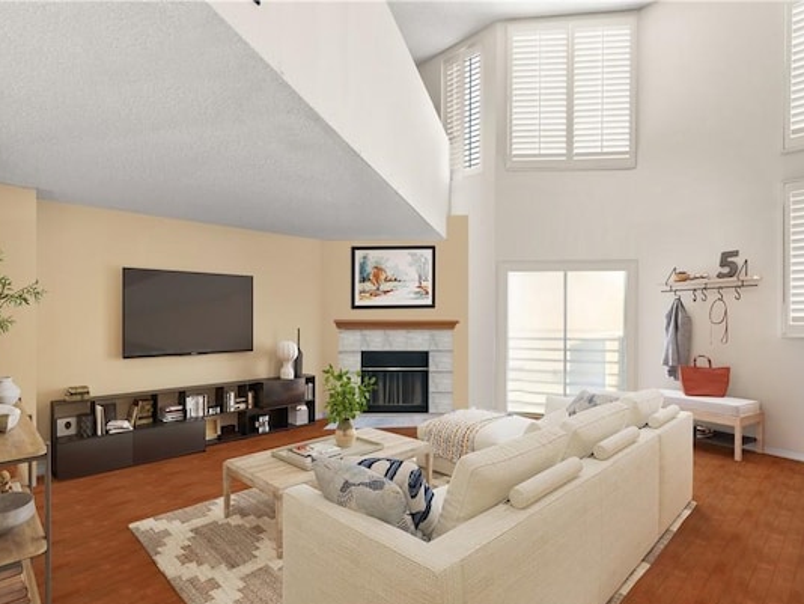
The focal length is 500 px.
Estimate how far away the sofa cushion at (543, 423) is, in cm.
342.4
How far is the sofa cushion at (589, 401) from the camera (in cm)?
364.5
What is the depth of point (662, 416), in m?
3.248
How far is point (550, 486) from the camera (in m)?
1.935
